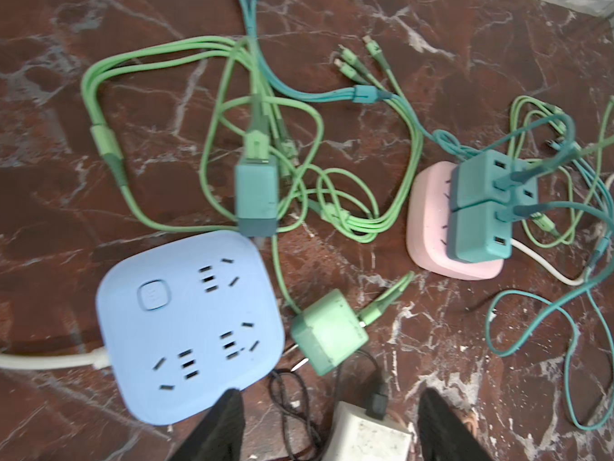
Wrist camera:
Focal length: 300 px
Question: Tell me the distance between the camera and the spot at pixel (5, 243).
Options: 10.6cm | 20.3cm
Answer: 20.3cm

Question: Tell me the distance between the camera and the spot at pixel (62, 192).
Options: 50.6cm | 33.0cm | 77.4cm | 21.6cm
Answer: 21.6cm

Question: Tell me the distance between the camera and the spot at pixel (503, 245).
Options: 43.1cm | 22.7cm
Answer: 22.7cm

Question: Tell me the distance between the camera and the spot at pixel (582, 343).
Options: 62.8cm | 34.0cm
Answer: 34.0cm

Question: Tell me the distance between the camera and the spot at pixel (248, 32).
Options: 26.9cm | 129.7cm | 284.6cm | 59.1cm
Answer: 26.9cm

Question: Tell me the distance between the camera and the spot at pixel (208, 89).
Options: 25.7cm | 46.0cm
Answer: 25.7cm

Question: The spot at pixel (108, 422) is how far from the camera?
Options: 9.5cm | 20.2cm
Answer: 20.2cm

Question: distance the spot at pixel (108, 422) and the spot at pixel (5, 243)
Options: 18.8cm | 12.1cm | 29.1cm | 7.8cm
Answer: 12.1cm

